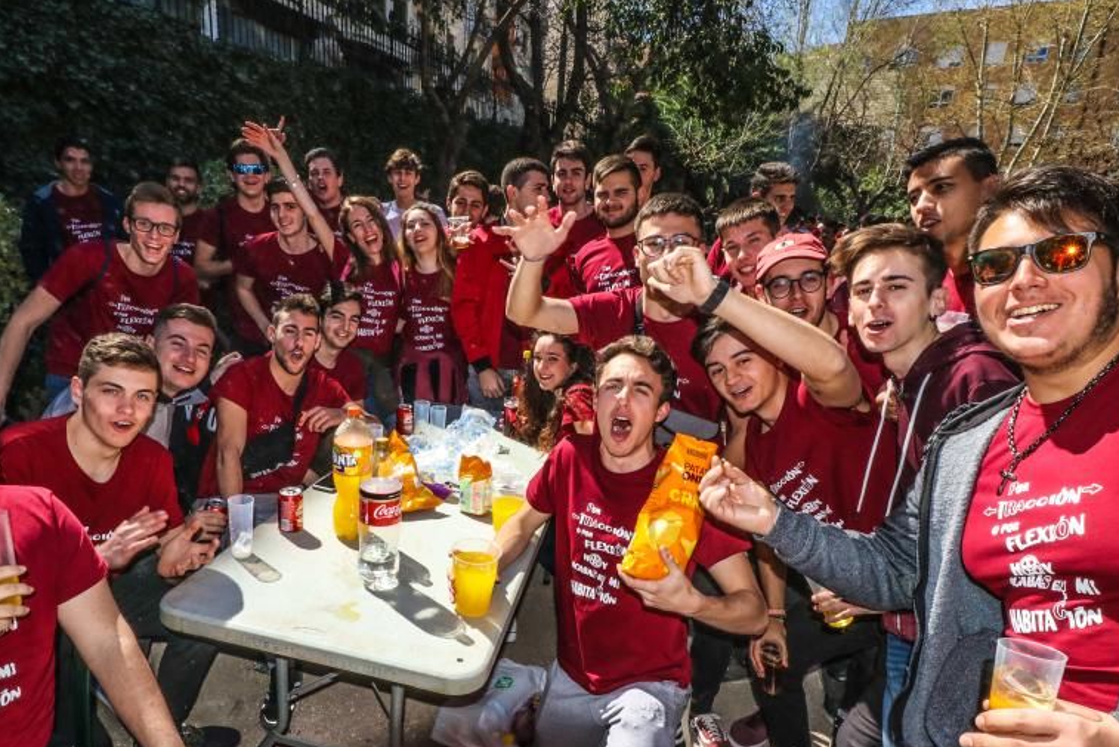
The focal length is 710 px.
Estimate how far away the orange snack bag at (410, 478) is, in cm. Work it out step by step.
Edges: (386, 435), (432, 510)
Real size ≈ 41.6 cm
Apparent size = √((432 − 386)² + (510 − 435)²) = 88 px
Distance from the camera = focal length × real size ÷ apparent size = 710 × 41.6 ÷ 88 = 335.6 cm
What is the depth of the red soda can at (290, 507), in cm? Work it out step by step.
Edges: (290, 486), (290, 534)
Real size ≈ 20.0 cm
Apparent size = 534 − 486 = 48 px
Distance from the camera = focal length × real size ÷ apparent size = 710 × 20.0 ÷ 48 = 295.8 cm
